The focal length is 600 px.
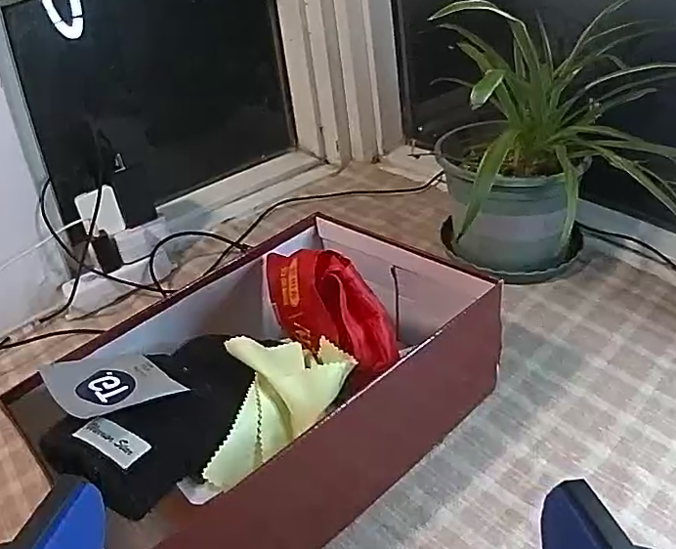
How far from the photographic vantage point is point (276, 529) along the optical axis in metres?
0.309

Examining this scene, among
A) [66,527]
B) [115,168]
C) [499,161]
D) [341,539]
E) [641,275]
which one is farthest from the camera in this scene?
[115,168]

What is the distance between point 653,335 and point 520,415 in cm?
16.4

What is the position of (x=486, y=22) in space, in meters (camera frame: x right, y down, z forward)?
(0.174, -0.294, 0.645)

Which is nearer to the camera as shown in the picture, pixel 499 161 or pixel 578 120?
pixel 499 161

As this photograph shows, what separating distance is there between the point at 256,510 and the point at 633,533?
0.239 meters

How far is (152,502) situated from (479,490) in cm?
21.4

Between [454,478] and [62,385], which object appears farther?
[454,478]

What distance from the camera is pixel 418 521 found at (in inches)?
14.30

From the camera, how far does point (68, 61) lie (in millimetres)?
601

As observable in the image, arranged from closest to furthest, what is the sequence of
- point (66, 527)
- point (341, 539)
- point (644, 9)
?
point (66, 527) → point (341, 539) → point (644, 9)

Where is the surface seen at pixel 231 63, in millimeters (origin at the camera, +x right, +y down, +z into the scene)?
(-137, -277, 745)

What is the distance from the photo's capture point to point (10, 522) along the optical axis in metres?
0.382

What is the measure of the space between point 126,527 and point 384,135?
0.666m

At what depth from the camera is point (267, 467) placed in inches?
11.31

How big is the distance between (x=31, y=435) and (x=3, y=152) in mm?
338

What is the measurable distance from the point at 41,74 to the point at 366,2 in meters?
0.409

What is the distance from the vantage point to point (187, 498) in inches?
11.97

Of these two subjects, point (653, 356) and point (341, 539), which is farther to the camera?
point (653, 356)

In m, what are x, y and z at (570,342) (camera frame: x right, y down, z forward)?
(0.201, 0.057, 0.493)

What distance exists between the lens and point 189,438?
0.315 meters

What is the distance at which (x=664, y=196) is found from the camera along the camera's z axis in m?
0.456

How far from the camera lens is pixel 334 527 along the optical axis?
354mm
